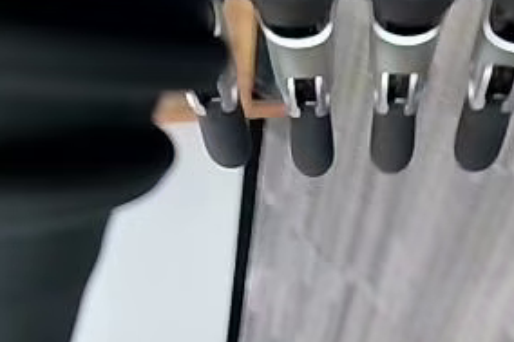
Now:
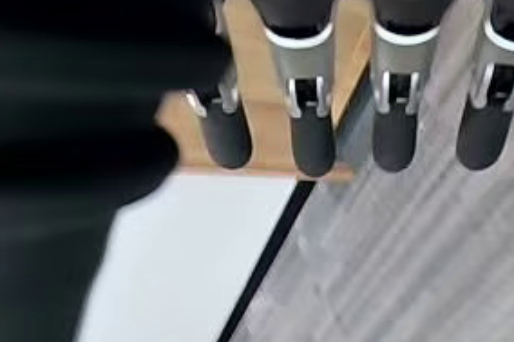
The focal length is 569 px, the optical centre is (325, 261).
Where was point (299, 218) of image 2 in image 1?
[262, 178]
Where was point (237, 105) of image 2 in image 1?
on the gripper
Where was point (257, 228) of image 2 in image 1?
[227, 199]
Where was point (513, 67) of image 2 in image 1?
on the gripper
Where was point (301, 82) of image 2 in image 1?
on the gripper
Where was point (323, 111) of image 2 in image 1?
on the gripper
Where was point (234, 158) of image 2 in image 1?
on the gripper
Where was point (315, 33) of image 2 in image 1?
on the gripper
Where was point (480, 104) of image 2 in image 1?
on the gripper
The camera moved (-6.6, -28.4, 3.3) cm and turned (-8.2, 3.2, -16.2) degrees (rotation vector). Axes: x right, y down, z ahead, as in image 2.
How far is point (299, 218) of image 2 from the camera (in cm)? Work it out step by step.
In image 1: (262, 178)
Lens distortion: small
Corrected for the turn = (262, 178) rotated by (8.2, -3.2, 16.2) degrees = (266, 73)
Shift in y = 73 - 218 = -145 px
Pixels from centre = 73 - 261 = -188 px
Depth = (focal length * move down - pixels from centre * move ahead) / shift = (569 * (-28.4) - (-188) * 3.3) / (-145) = (-16159.6 - (-620.4)) / (-145) = -15539.2 / (-145) = 107.2 cm
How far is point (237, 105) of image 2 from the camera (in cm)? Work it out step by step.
In image 1: it moves with the camera, so can't triangulate
Depth by eye: about 14.7 cm
